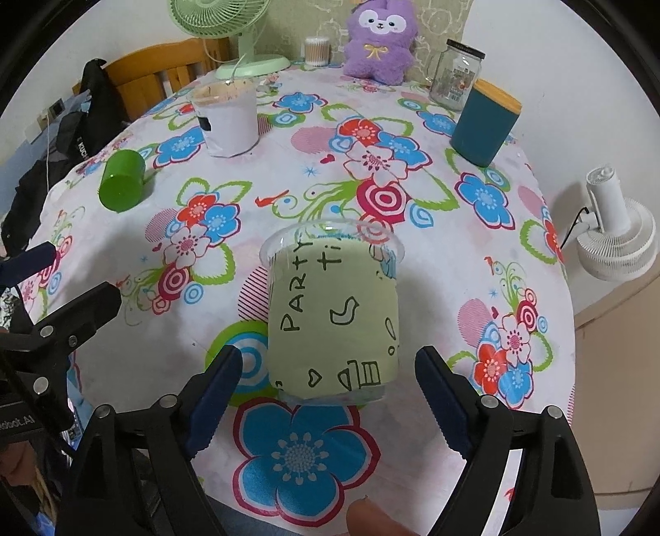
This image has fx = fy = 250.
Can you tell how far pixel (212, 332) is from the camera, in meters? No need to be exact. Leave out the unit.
0.15
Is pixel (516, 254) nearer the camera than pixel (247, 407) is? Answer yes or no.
No.
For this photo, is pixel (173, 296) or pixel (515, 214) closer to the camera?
pixel (173, 296)
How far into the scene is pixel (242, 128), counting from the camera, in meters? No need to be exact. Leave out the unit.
0.21
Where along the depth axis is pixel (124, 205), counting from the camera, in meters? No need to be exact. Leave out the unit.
0.19
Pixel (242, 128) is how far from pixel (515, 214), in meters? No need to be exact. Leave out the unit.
0.31
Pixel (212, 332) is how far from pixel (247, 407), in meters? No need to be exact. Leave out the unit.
0.05
